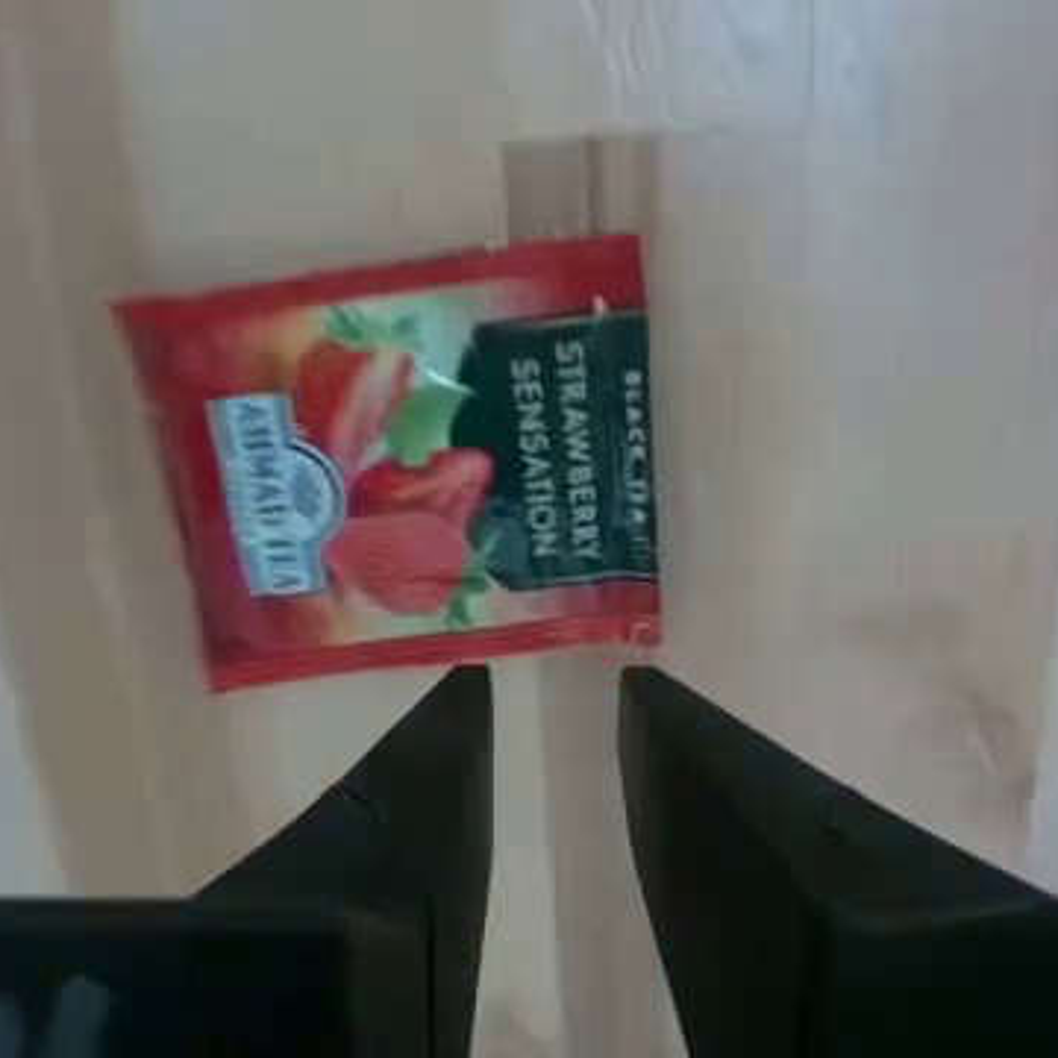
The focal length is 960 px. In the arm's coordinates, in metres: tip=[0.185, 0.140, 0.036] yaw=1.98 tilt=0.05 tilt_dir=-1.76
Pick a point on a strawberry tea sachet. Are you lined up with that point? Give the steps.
Strawberry tea sachet: at (398, 407)
Spot straight below the gripper: (544, 554)
Gap right in the picture ≈ -0.024 m
Gap up in the picture ≈ 0.023 m
Picture right, in the arm's axes = (cos(yaw), sin(yaw)) = (cos(1.98), sin(1.98)) = (-0.398, 0.917)
Picture up, in the arm's axes = (-sin(yaw), cos(yaw)) = (-0.917, -0.398)
Move = gap right × picture right + gap up × picture up = -0.024 × (-0.398, 0.917) + 0.023 × (-0.917, -0.398) = (-0.012, -0.031) m
Target = tip + move = (0.185, 0.140) + (-0.012, -0.031) = (0.173, 0.109) m
Length of the move = √((-0.012)² + (-0.031)²) = 0.033 m
Lined up (within 0.02 m)? 0.033 ≥ 0.02, so no
